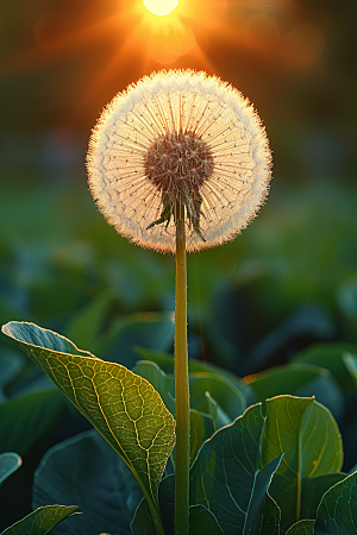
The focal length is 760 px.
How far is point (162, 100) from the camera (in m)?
0.182
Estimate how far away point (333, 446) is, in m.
0.224
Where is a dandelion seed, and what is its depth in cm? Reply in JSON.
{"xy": [180, 161], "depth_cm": 17.5}
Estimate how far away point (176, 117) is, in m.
0.181
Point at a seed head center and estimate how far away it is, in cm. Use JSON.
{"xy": [179, 163], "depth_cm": 17.5}
